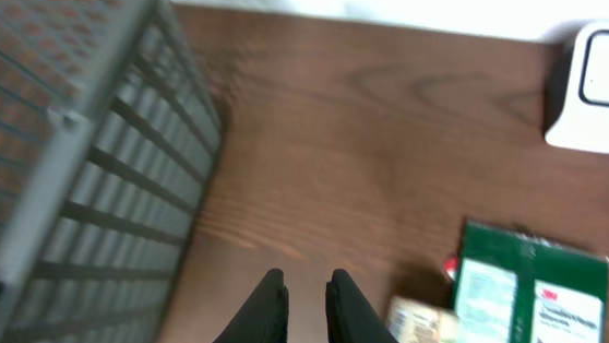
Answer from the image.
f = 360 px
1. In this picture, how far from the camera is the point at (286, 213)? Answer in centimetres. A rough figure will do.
44
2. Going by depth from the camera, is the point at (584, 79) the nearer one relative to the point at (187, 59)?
Nope.
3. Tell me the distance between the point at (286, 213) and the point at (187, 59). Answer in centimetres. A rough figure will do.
22
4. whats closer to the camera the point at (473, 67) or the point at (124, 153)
point at (124, 153)
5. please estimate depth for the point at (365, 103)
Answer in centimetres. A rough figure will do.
48
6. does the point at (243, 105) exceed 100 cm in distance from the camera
Nope.
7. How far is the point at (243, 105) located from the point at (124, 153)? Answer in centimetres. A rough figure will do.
26
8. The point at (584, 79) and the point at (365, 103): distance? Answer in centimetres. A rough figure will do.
24
